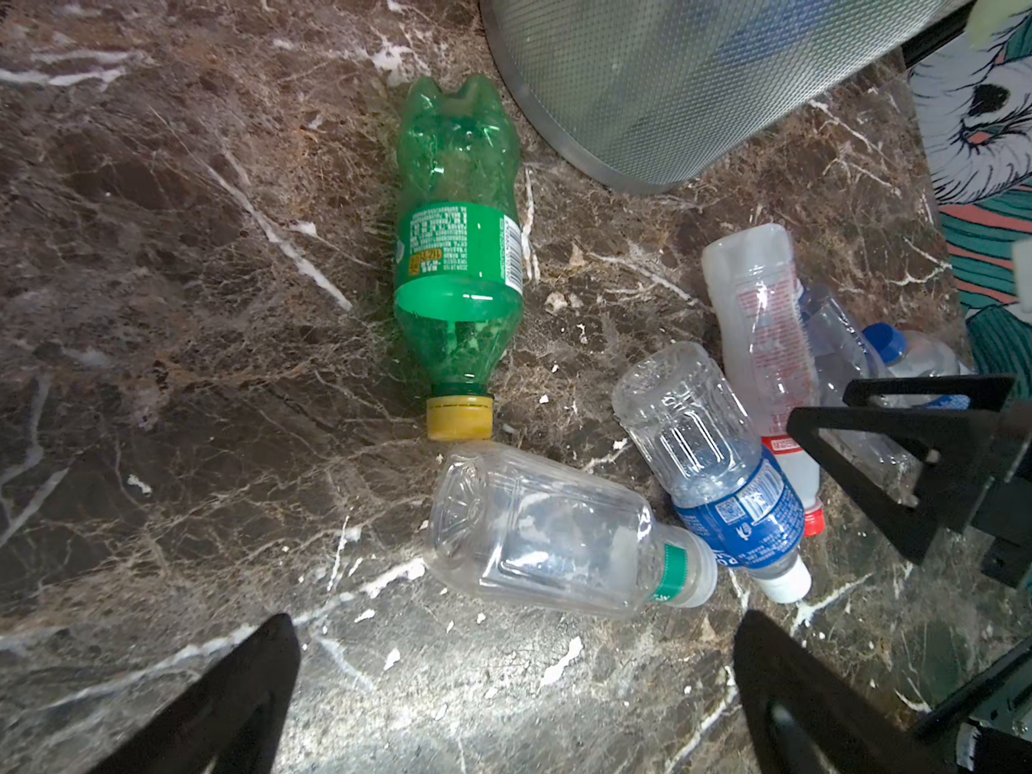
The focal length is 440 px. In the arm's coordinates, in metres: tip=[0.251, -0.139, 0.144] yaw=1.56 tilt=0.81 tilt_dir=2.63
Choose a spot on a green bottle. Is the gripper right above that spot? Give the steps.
Green bottle: pixel (457, 267)
Spot straight below the gripper: (379, 558)
Gap right in the image ≈ 0.012 m
Gap up in the image ≈ 0.114 m
Image right, in the arm's axes = (cos(yaw), sin(yaw)) = (cos(1.56), sin(1.56)) = (0.011, 1.000)
Image up, in the arm's axes = (-sin(yaw), cos(yaw)) = (-1.000, 0.011)
Move = gap right × image right + gap up × image up = 0.012 × (0.011, 1.000) + 0.114 × (-1.000, 0.011) = (-0.114, 0.013) m
New position = tip + move = (0.251, -0.139) + (-0.114, 0.013) = (0.137, -0.126) m
Length of the move = √((-0.114)² + 0.013²) = 0.115 m
Lined up (within 0.02 m)? 0.115 ≥ 0.02, so no
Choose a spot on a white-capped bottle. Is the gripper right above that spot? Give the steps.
White-capped bottle: pixel (545, 536)
Spot straight below the gripper: (379, 558)
Gap right in the image ≈ 0.052 m
Gap up in the image ≈ 0.013 m
Image right, in the arm's axes = (cos(yaw), sin(yaw)) = (cos(1.56), sin(1.56)) = (0.011, 1.000)
Image up, in the arm's axes = (-sin(yaw), cos(yaw)) = (-1.000, 0.011)
Move = gap right × image right + gap up × image up = 0.052 × (0.011, 1.000) + 0.013 × (-1.000, 0.011) = (-0.012, 0.052) m
New position = tip + move = (0.251, -0.139) + (-0.012, 0.052) = (0.239, -0.087) m
Length of the move = √((-0.012)² + 0.052²) = 0.053 m
Lined up (within 0.02 m)? 0.053 ≥ 0.02, so no
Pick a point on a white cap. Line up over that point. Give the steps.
White cap: pixel (786, 589)
Spot straight below the gripper: (379, 558)
Gap right in the image ≈ 0.235 m
Gap up in the image ≈ -0.026 m
Image right, in the arm's axes = (cos(yaw), sin(yaw)) = (cos(1.56), sin(1.56)) = (0.011, 1.000)
Image up, in the arm's axes = (-sin(yaw), cos(yaw)) = (-1.000, 0.011)
Move = gap right × image right + gap up × image up = 0.235 × (0.011, 1.000) + (-0.026) × (-1.000, 0.011) = (0.029, 0.235) m
New position = tip + move = (0.251, -0.139) + (0.029, 0.235) = (0.280, 0.096) m
Length of the move = √(0.029² + 0.235²) = 0.237 m
Lined up to begin with (within 0.02 m)? 0.237 ≥ 0.02, so no
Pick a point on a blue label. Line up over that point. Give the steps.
Blue label: pixel (751, 525)
Spot straight below the gripper: (379, 558)
Gap right in the image ≈ 0.189 m
Gap up in the image ≈ 0.011 m
Image right, in the arm's axes = (cos(yaw), sin(yaw)) = (cos(1.56), sin(1.56)) = (0.011, 1.000)
Image up, in the arm's axes = (-sin(yaw), cos(yaw)) = (-1.000, 0.011)
Move = gap right × image right + gap up × image up = 0.189 × (0.011, 1.000) + 0.011 × (-1.000, 0.011) = (-0.009, 0.189) m
New position = tip + move = (0.251, -0.139) + (-0.009, 0.189) = (0.242, 0.050) m
Length of the move = √((-0.009)² + 0.189²) = 0.189 m
Lined up to begin with (within 0.02 m)? 0.189 ≥ 0.02, so no
